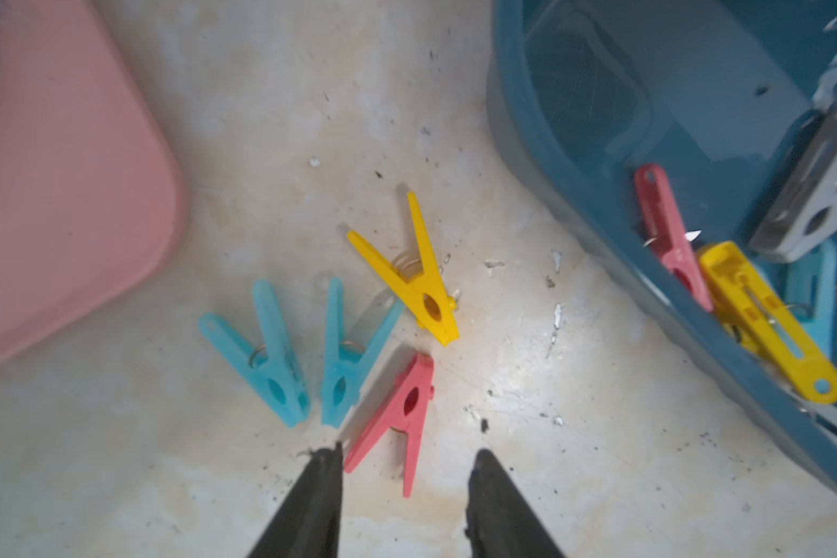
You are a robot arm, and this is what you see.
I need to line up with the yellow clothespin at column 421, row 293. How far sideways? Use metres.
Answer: 0.011 m right.
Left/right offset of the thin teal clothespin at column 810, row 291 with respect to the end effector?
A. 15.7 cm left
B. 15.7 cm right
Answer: B
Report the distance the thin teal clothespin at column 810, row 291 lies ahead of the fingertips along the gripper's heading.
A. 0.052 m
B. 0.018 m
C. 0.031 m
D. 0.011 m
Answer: A
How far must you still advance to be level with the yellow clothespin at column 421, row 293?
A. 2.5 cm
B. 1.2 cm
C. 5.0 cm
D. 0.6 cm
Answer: C
